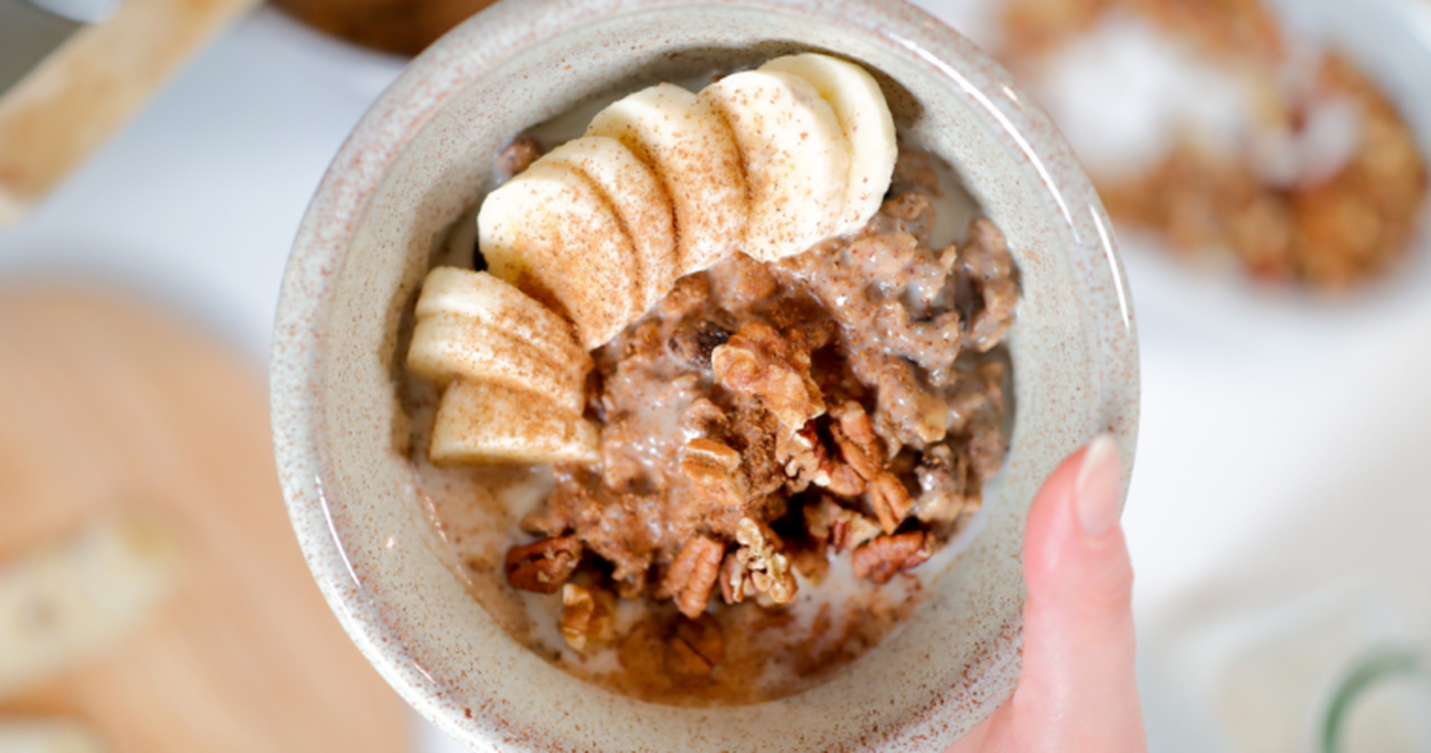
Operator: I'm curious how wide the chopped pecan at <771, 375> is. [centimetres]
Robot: 1.1 cm.
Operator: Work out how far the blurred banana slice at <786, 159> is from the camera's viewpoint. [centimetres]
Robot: 18.7 cm.
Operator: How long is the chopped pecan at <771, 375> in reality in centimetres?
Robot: 1.9 cm.
